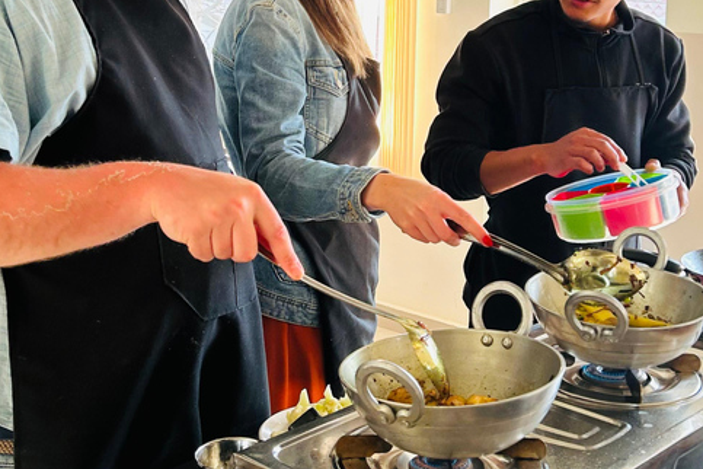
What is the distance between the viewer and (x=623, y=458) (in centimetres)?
114

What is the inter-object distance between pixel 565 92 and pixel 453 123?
25 cm

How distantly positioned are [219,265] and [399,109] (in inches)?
126

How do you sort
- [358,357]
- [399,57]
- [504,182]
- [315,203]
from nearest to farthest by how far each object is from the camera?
[358,357] < [315,203] < [504,182] < [399,57]

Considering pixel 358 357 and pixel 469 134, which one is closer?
pixel 358 357

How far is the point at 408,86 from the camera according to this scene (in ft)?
14.8

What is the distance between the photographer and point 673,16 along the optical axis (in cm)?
345

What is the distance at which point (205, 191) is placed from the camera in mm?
1061

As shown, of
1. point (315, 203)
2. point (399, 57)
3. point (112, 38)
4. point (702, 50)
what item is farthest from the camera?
point (399, 57)

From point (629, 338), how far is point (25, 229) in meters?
0.73

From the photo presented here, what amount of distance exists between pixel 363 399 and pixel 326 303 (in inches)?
44.6

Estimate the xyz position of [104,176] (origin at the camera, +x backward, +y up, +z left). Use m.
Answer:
(-1.10, 0.06, 0.27)

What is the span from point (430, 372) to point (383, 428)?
0.17 metres

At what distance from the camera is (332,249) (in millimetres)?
2152

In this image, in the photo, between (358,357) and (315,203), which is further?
(315,203)

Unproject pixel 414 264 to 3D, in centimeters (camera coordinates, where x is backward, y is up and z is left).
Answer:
(-468, -14, -29)

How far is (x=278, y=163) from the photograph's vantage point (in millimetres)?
1837

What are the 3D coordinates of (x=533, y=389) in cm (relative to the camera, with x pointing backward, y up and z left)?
(-115, -18, -21)

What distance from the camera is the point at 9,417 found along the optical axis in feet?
4.24

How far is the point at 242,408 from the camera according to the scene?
1548 millimetres

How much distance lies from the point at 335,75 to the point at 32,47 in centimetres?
89

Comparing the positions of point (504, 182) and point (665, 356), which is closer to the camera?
point (665, 356)

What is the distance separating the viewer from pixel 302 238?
210 centimetres
